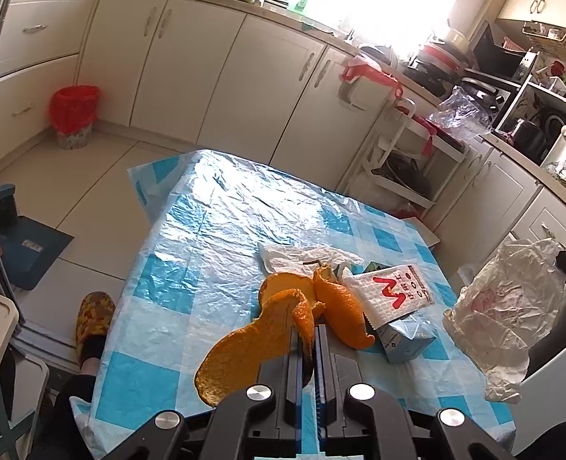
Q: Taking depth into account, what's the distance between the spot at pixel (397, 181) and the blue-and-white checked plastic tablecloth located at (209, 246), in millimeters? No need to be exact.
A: 1099
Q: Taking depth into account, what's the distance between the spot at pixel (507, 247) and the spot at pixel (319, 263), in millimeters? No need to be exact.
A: 212
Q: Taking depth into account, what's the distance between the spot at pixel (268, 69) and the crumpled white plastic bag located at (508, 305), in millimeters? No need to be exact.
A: 1242
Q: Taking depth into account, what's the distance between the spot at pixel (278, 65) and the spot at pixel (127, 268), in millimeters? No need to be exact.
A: 992
